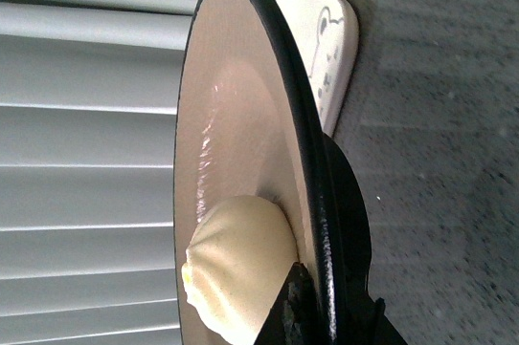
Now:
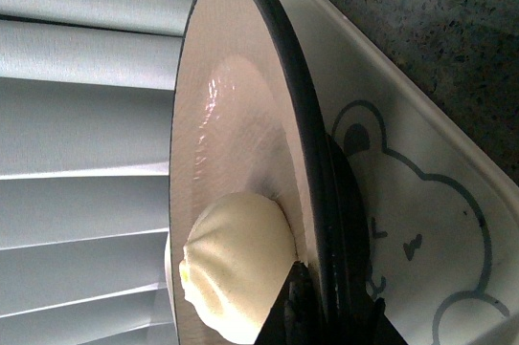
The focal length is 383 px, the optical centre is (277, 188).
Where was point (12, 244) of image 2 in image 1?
[161, 160]
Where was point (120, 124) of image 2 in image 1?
hidden
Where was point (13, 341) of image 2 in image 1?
[151, 252]
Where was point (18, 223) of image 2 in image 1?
[165, 147]
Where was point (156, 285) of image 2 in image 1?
hidden
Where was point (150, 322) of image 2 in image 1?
hidden
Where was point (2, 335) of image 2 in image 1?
[144, 245]
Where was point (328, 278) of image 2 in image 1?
on the gripper
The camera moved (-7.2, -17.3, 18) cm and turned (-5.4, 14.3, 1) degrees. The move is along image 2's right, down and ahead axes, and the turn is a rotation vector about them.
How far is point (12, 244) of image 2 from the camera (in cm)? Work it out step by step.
Match in image 1: (161, 160)
Lens distortion: small
With the camera's turn undone = (161, 160) rotated by (5.4, -14.3, -1) degrees = (42, 121)
Disparity in y = 121 − 244 = -123 px
Pixels from centre = 121 − 188 = -67 px
Depth = (focal length × move down − pixels from centre × move ahead) / disparity = (383 × (-17.3) − (-67) × 18) / (-123) = (-6625.9 − (-1206)) / (-123) = -5419.9 / (-123) = 44.1 cm
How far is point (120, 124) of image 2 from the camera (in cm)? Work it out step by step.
Match in image 1: hidden, so can't triangulate
Depth by eye ≈ 39.7 cm
